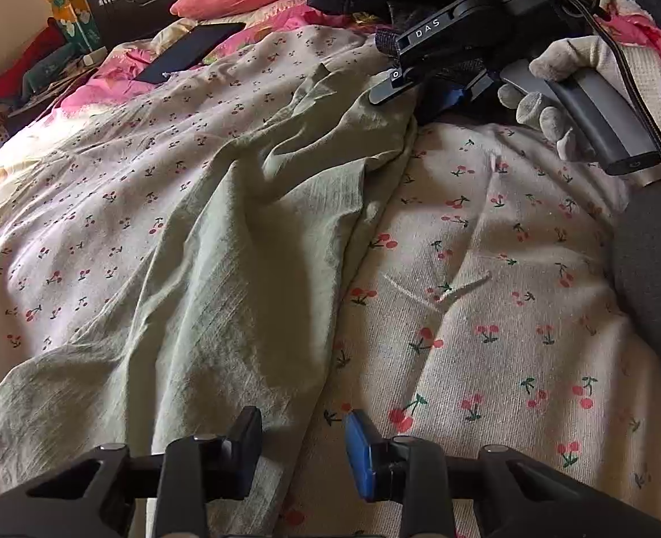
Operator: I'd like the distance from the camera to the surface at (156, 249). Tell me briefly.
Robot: The distance between the lens and the surface at (156, 249) is 26.5 centimeters.
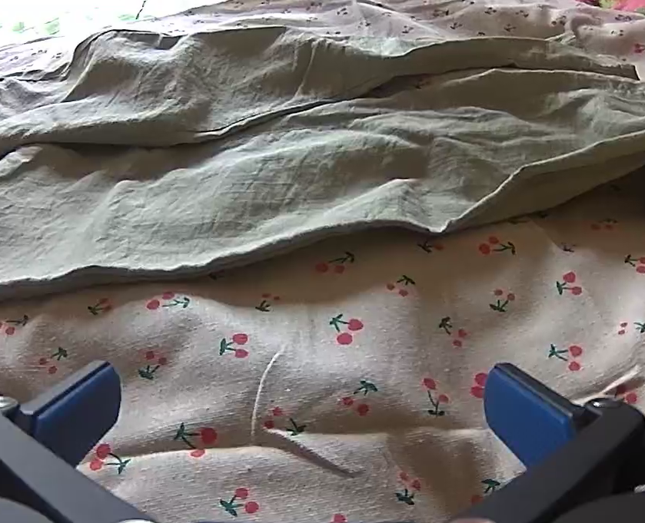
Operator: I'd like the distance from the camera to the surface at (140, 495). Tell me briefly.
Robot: The distance between the lens and the surface at (140, 495) is 17.7 centimeters.
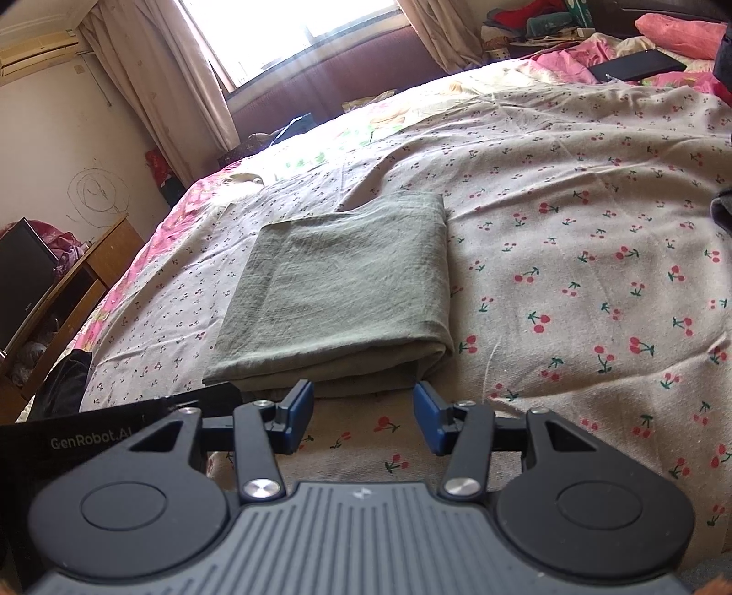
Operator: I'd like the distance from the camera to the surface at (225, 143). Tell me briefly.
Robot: The distance between the lens and the surface at (225, 143) is 193.5 centimeters.
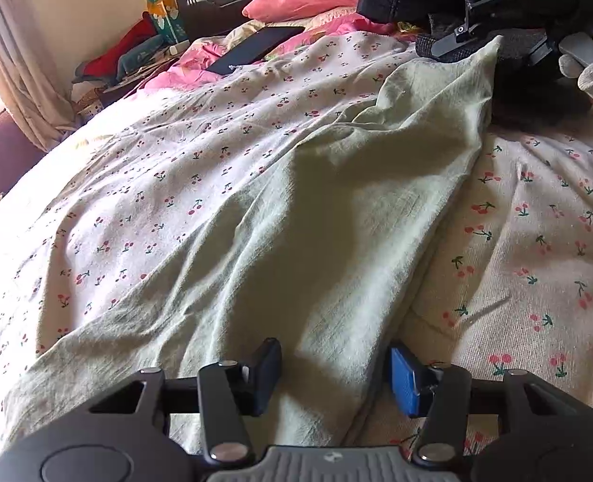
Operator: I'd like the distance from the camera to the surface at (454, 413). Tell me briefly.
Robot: The distance between the lens and the surface at (454, 413) is 6.7 centimeters.
